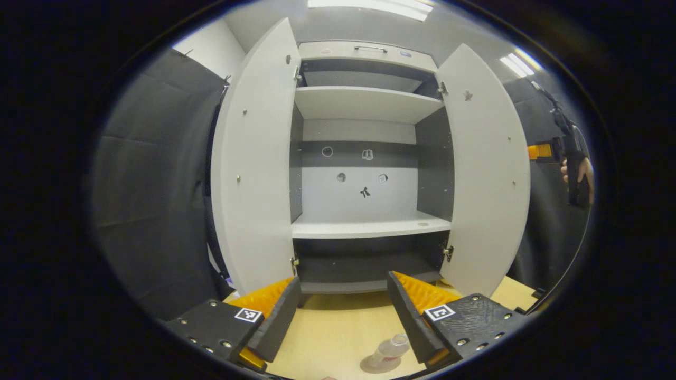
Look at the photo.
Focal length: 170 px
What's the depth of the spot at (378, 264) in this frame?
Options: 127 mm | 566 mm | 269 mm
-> 566 mm
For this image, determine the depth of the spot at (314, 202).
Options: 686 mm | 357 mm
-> 686 mm
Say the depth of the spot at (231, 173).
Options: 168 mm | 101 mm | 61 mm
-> 168 mm
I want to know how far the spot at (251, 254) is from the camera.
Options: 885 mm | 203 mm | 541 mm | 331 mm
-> 203 mm
